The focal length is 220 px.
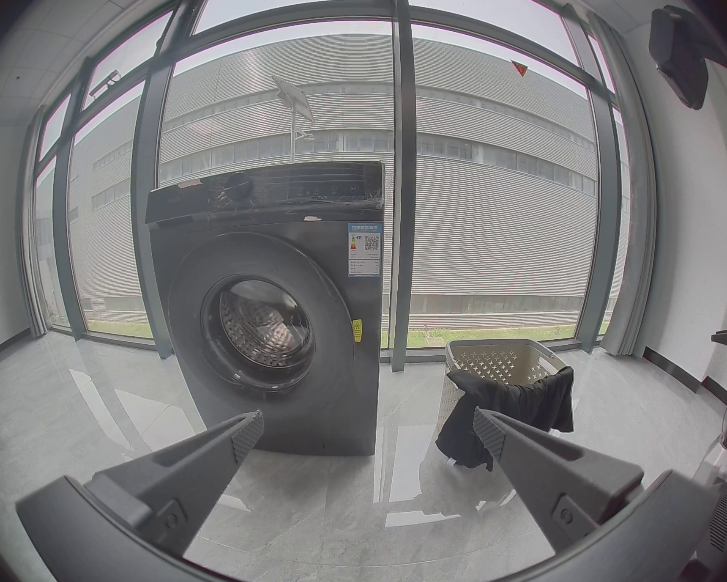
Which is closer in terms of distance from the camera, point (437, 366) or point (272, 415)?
point (272, 415)

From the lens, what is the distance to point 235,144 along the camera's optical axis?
0.929m

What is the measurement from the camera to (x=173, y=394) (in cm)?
79.7

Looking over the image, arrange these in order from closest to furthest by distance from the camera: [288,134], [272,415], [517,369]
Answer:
1. [272,415]
2. [517,369]
3. [288,134]

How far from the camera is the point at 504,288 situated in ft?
3.798

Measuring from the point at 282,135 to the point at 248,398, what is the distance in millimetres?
1154

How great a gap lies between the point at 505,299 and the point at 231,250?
1.367 meters

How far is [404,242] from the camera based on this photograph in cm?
93.3

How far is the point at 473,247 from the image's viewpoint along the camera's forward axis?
1092 millimetres

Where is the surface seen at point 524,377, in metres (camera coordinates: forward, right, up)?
(0.682, 0.615, -0.322)

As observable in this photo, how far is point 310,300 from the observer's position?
17.43 inches

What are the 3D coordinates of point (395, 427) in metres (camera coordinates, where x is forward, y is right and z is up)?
(0.735, 0.121, -0.516)

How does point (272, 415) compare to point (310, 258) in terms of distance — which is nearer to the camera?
point (310, 258)

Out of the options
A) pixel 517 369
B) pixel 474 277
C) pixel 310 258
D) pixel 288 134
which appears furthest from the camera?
pixel 474 277

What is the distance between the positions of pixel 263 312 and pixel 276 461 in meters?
0.503

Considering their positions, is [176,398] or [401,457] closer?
[401,457]

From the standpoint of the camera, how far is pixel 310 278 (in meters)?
0.423

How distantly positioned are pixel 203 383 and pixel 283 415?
0.792 ft

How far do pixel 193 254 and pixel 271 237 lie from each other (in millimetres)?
200

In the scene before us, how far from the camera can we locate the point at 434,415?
789 mm

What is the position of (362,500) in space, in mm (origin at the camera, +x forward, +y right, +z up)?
(459, -4, -586)

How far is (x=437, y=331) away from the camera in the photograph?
1215 millimetres

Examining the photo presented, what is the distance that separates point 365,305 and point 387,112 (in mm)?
1028
